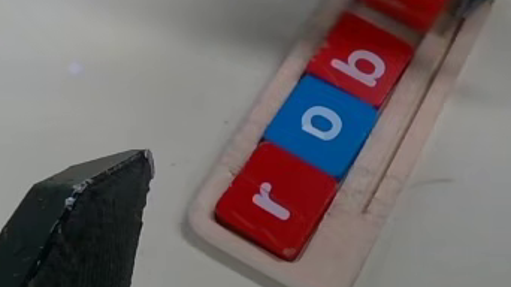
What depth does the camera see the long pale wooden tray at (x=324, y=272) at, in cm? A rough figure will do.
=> 19
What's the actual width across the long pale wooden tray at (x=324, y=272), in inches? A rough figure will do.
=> 2
